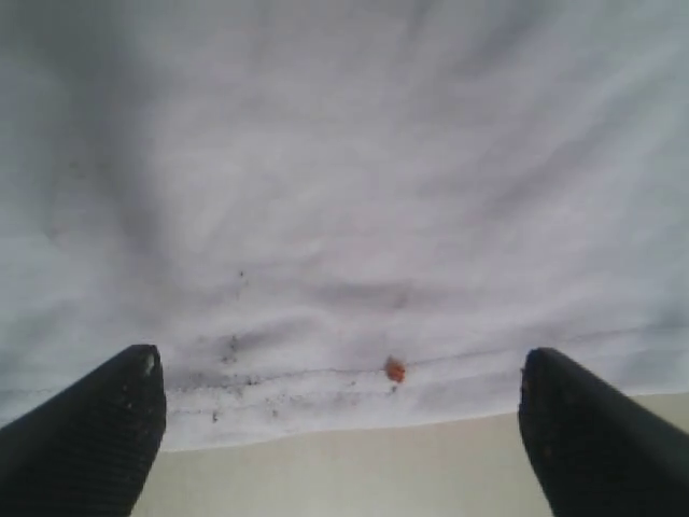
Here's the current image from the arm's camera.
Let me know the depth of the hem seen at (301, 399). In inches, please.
about 6.1 in
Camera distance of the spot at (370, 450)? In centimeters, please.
about 16.0 cm
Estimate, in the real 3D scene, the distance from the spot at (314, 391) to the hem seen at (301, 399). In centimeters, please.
about 0.4 cm
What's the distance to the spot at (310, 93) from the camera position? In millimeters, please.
about 137 mm
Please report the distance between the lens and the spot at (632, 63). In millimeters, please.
about 143 mm
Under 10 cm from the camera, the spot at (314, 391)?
nope
